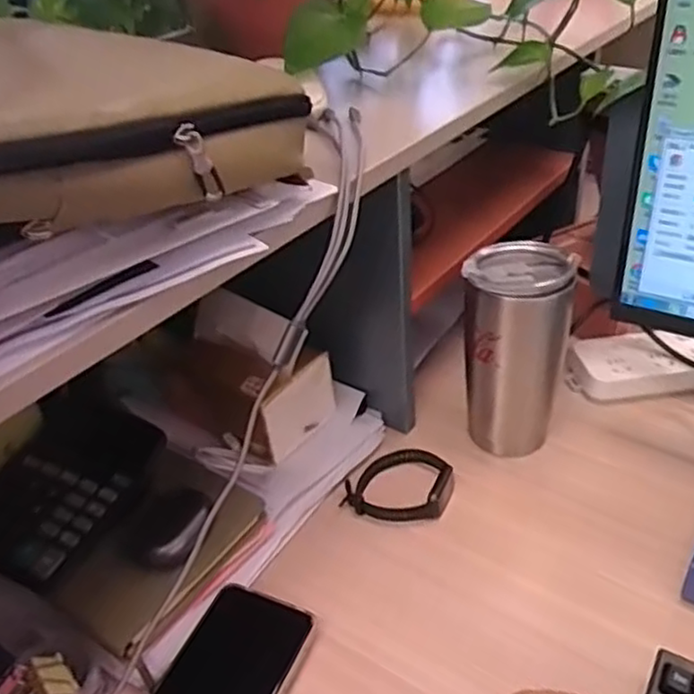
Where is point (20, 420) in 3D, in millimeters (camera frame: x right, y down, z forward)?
(-264, 59, 562)

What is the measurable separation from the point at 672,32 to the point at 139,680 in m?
0.558

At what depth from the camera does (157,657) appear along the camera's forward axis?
0.486 m

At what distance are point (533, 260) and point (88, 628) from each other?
1.405ft

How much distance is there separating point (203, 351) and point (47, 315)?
32.3cm

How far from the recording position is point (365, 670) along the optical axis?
0.489 m

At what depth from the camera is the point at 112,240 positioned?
346 mm

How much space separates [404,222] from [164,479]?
27.5 centimetres

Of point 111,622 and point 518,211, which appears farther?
point 518,211

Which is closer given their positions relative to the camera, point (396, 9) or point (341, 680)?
point (341, 680)

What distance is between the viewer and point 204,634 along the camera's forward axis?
501 mm

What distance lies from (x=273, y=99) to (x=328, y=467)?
34.0 centimetres

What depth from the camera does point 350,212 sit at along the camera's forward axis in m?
0.447

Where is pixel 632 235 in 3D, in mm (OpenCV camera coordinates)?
(221, -86, 539)

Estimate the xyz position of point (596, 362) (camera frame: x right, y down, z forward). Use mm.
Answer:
(243, 15, 679)

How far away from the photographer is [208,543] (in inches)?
19.93

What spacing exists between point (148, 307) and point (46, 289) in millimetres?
50

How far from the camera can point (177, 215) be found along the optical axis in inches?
14.40

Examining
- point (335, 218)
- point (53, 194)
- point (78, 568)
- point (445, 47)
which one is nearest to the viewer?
point (53, 194)

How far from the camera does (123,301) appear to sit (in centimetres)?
34.6

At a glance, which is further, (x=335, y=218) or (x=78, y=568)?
(x=78, y=568)

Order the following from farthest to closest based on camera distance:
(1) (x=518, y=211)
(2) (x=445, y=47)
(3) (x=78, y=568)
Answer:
(2) (x=445, y=47) → (1) (x=518, y=211) → (3) (x=78, y=568)

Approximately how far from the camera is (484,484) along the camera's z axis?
0.616 m
